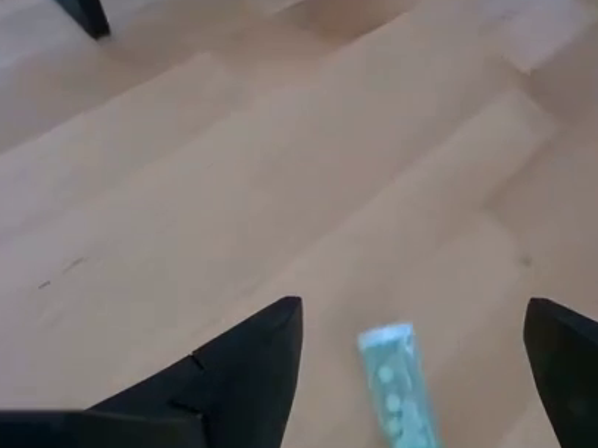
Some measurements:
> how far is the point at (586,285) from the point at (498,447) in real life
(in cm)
Roughly 11.3 cm.
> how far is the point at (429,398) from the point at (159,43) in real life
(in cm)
Roughly 26.4 cm.
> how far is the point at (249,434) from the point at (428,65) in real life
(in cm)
Roughly 30.6 cm.
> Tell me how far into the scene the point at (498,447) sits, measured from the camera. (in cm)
About 22.2 cm from the camera.
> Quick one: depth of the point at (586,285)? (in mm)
264 mm, roughly.
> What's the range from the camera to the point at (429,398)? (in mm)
Roughly 230 mm.
